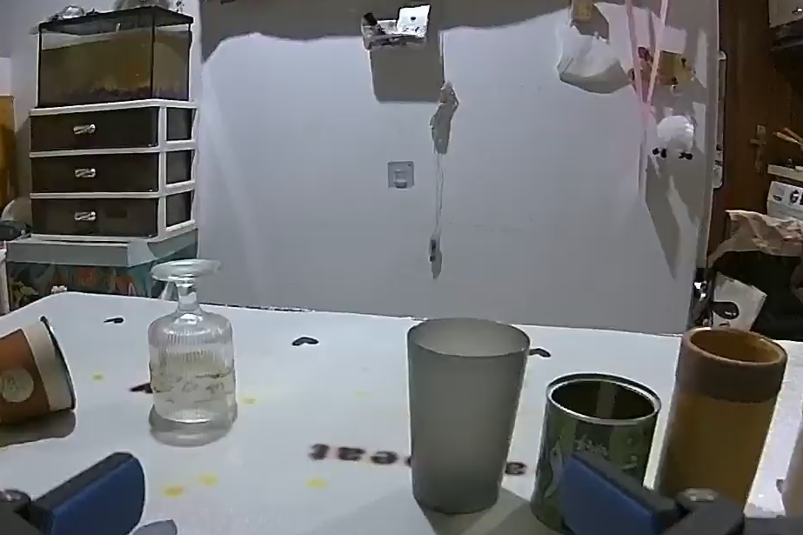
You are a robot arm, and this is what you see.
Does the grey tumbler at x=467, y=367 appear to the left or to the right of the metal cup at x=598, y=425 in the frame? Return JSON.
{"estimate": "left"}

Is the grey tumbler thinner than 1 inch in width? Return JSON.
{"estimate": false}

